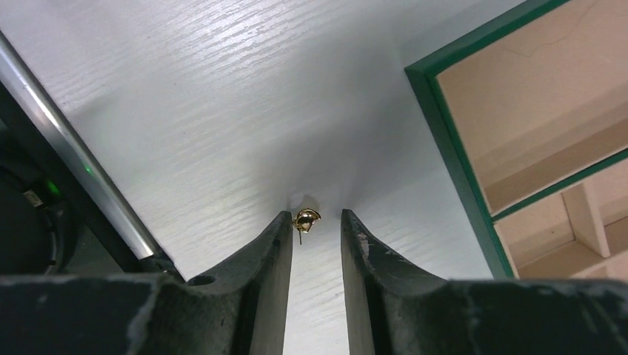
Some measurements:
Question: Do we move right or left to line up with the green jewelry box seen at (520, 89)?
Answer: right

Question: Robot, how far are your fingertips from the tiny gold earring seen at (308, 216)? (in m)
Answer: 0.004 m

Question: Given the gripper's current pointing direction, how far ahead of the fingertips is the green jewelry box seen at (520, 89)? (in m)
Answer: 0.029 m

